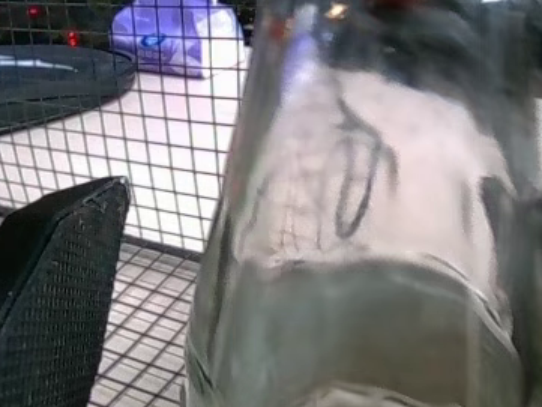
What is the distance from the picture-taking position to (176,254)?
30.6 centimetres

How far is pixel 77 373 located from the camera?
7.7 cm

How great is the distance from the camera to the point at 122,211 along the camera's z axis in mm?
100

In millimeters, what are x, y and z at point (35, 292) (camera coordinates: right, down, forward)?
(-26, 10, 67)

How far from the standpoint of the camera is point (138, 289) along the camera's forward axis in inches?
11.14

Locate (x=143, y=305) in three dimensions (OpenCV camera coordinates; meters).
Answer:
(-0.057, 0.045, 0.271)

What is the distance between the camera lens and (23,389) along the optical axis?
0.210 feet

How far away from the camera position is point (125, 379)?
229mm

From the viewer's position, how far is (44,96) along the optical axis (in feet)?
1.600

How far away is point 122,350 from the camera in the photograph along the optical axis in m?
0.244

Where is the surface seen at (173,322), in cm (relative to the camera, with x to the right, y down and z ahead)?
(-4.2, 5.0, 26.0)

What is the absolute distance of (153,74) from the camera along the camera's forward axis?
2.097ft
